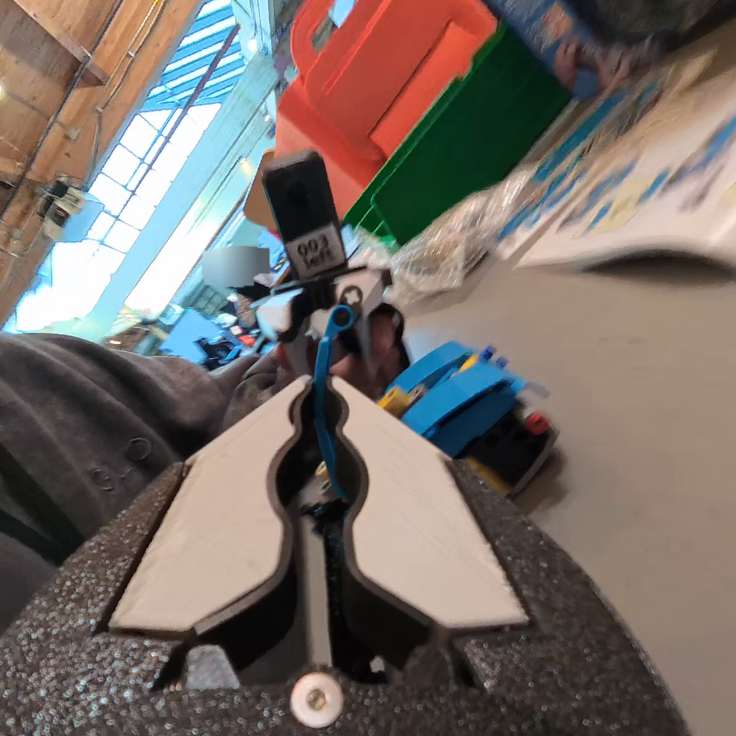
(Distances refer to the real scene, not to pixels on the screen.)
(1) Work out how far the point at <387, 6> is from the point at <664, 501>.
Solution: 74.6 cm.
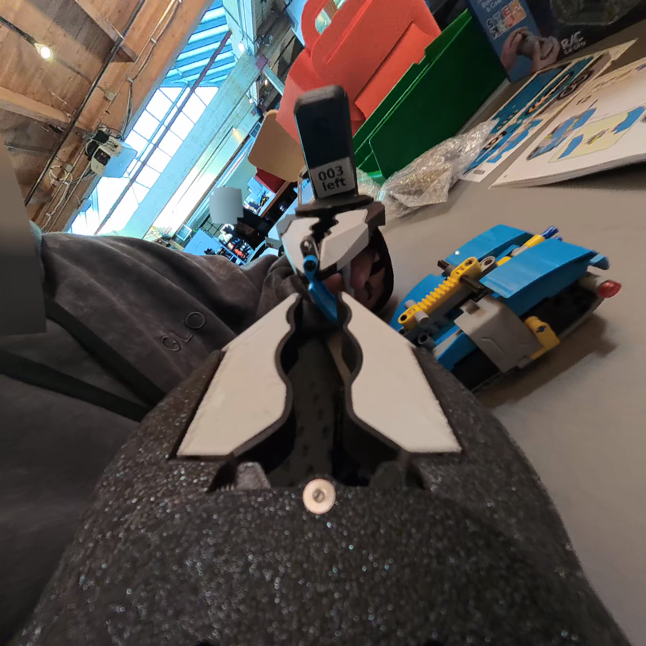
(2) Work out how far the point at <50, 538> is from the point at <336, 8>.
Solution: 513.3 cm.
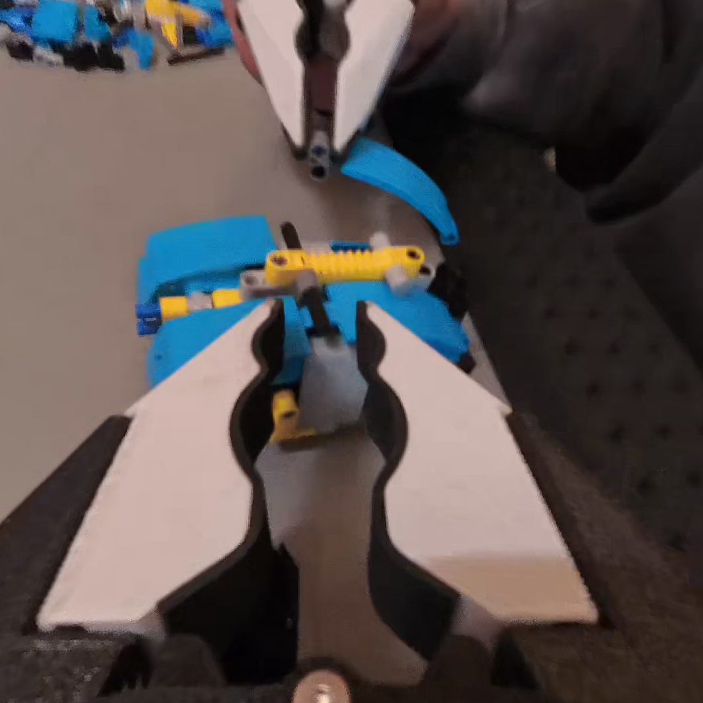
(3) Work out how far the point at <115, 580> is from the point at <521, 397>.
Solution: 20.1 cm.
